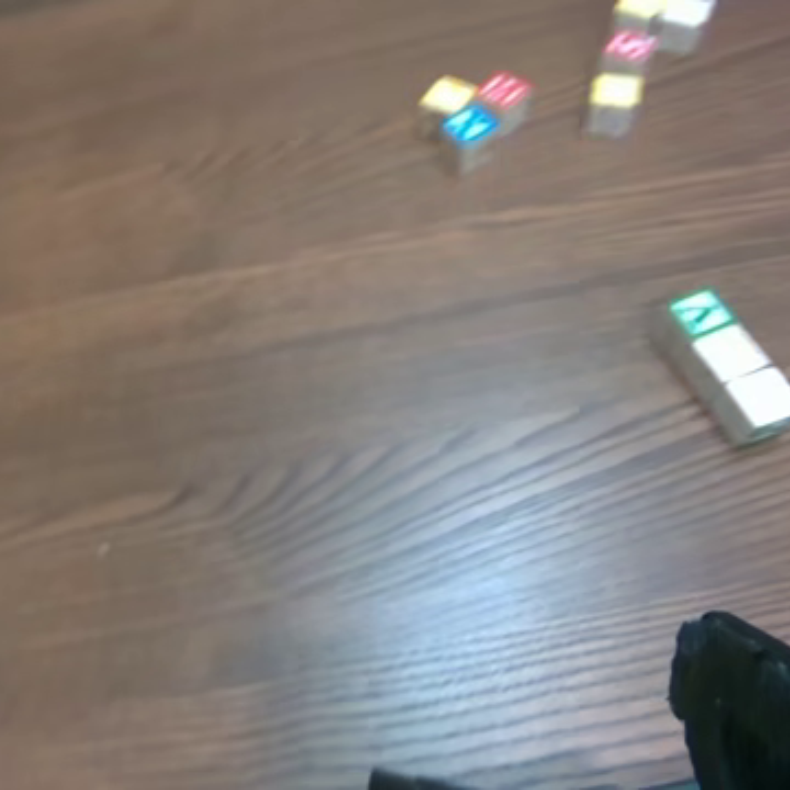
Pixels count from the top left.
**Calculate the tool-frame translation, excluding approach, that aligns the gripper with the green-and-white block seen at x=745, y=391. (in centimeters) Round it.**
Right 25 cm and down 10 cm

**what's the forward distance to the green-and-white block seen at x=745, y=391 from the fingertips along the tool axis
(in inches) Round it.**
Roughly 11 in

